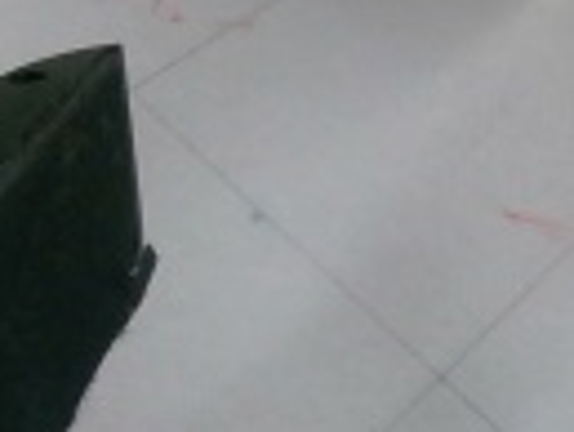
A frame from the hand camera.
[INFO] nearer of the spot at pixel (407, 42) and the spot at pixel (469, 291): The spot at pixel (469, 291).
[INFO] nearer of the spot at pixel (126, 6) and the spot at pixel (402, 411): The spot at pixel (402, 411).
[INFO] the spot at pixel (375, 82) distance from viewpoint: 0.22 m.
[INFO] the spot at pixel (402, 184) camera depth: 0.21 m.
